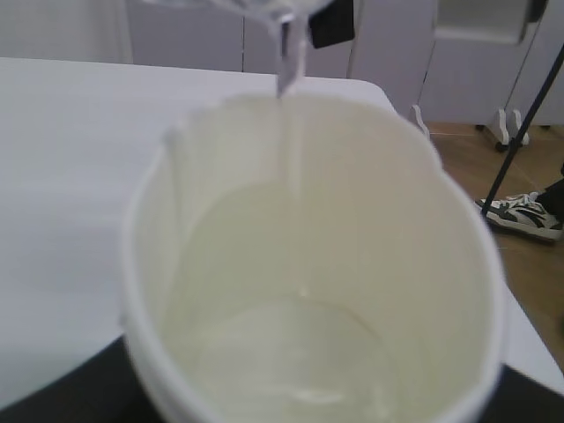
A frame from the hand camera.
The camera is separated from the spot at pixel 67,25 by 104 cm.
The z-distance from the camera to the spot at pixel 414,121 is 193 cm.
For the spot at pixel 533,157 versus the spot at pixel 181,36, the deeper object is the spot at pixel 533,157.
The spot at pixel 181,36 and the spot at pixel 414,121 are 105 cm apart.
